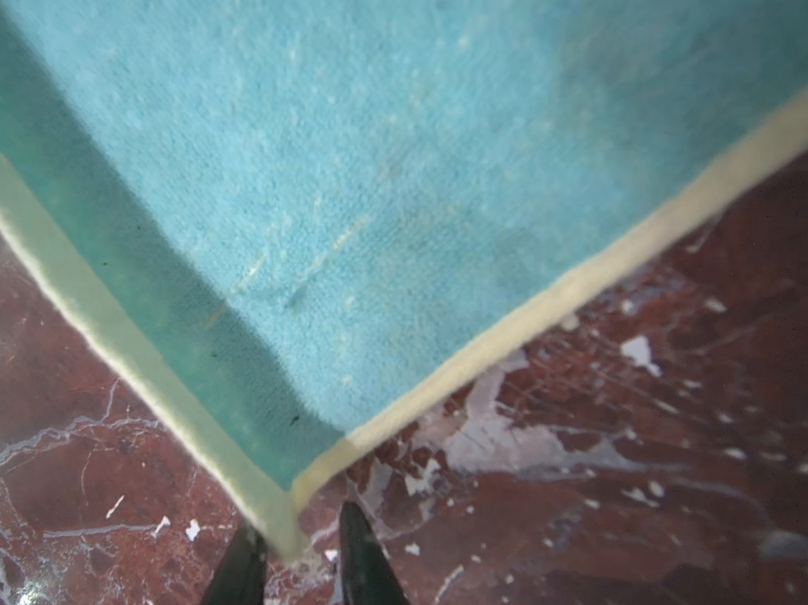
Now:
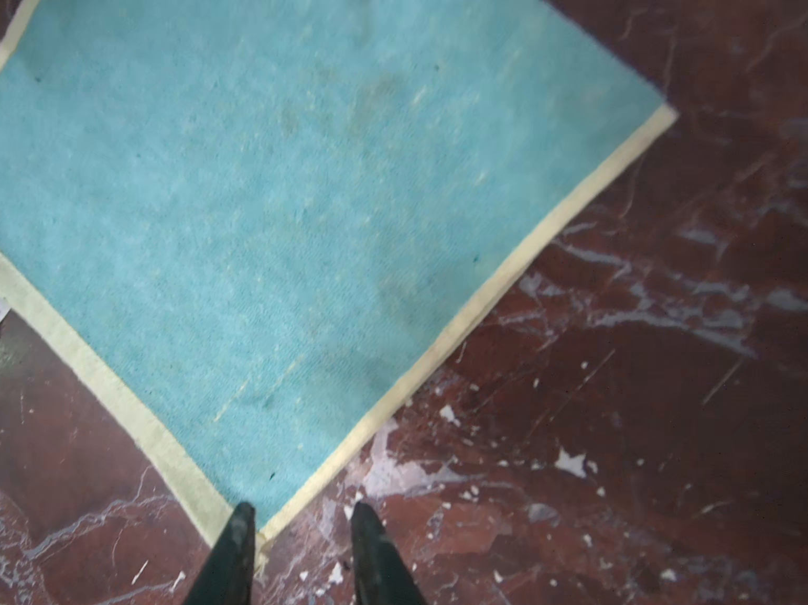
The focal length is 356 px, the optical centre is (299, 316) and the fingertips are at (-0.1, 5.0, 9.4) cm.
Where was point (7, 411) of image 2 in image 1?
out of view
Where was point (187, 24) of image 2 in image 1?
out of view
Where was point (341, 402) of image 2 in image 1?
[433, 309]
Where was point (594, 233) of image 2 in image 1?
out of view
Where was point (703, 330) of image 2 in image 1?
out of view
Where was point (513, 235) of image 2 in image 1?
out of view
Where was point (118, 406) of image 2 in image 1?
[72, 290]
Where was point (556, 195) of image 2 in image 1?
out of view
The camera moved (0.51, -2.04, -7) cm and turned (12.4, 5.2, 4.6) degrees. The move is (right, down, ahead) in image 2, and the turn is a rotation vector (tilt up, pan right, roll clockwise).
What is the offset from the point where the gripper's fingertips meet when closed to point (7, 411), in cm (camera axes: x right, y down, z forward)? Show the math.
Same point in image 1: out of view, so can't triangulate
Depth: about 20.0 cm
Right of the camera: about -16.4 cm
Down from the camera: about 5.0 cm
From the fingertips = (right, down, depth) - fingertips = (-16.4, 5.0, 20.0) - (-0.1, 5.0, 9.4) = (-16.3, 0.0, 10.6) cm
Between the fingers? no
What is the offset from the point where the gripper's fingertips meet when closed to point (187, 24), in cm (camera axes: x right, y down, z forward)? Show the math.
Same point in image 1: out of view, so can't triangulate
Depth: about 16.3 cm
Right of the camera: about -5.1 cm
Down from the camera: about -12.6 cm
From the fingertips = (right, down, depth) - fingertips = (-5.1, -12.6, 16.3) - (-0.1, 5.0, 9.4) = (-5.0, -17.6, 6.9) cm
Between the fingers? no
